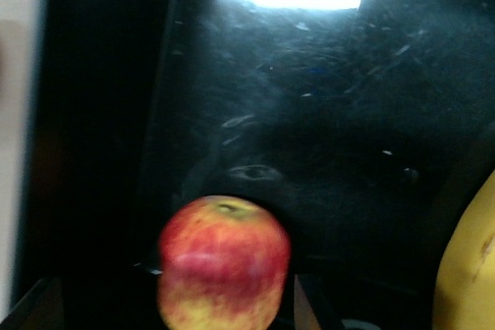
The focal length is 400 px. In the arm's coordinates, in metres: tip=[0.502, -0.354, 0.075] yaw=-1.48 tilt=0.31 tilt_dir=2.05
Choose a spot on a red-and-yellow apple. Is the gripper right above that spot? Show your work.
Red-and-yellow apple: at (223, 269)
Spot straight below the gripper: (195, 261)
Offset right in the picture ≈ 0.014 m
Offset up in the picture ≈ -0.003 m
Picture right, in the arm's axes = (cos(yaw), sin(yaw)) = (cos(-1.48), sin(-1.48)) = (0.091, -0.996)
Picture up, in the arm's axes = (-sin(yaw), cos(yaw)) = (0.996, 0.091)
Move = offset right × picture right + offset up × picture up = 0.014 × (0.091, -0.996) + (-0.003) × (0.996, 0.091) = (-0.002, -0.014) m
Goal = tip + move = (0.502, -0.354) + (-0.002, -0.014) = (0.500, -0.368) m
Distance to move = √((-0.002)² + (-0.014)²) = 0.014 m
Lined up (within 0.02 m)? 0.014 < 0.02, so yes
